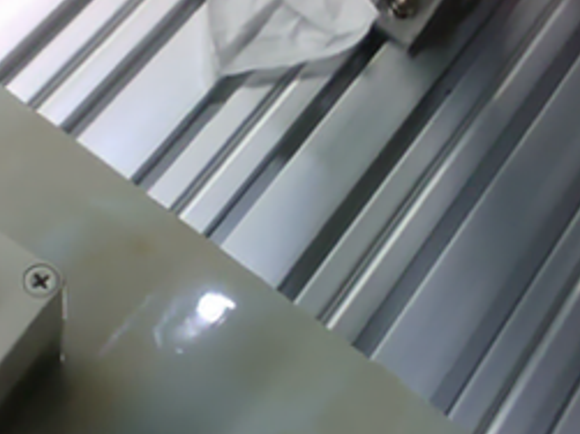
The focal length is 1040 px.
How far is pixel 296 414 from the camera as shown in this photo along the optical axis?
16.47 inches

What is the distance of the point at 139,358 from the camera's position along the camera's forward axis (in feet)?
1.358

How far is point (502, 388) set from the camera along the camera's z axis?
445mm

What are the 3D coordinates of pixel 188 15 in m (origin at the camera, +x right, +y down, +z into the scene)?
(-0.048, -0.095, 0.488)

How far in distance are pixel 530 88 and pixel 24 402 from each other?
28.0cm

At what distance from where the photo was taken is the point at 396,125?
48.7 centimetres

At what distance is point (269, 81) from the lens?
1.584 ft

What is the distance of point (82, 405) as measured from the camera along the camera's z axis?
0.402 metres

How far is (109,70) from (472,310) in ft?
0.633

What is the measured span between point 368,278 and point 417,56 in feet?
0.391

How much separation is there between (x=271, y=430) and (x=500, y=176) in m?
0.165

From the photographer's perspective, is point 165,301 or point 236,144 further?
point 236,144

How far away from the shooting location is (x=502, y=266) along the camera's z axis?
46.9cm

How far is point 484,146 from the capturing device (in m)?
0.493

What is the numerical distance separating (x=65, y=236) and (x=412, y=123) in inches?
6.69

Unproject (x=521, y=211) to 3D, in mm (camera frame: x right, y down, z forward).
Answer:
(105, -3, 483)

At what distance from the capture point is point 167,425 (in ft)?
1.331

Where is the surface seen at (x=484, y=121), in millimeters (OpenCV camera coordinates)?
(91, -45, 499)

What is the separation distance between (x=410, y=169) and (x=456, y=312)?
70 mm

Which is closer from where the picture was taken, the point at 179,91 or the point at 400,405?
the point at 400,405
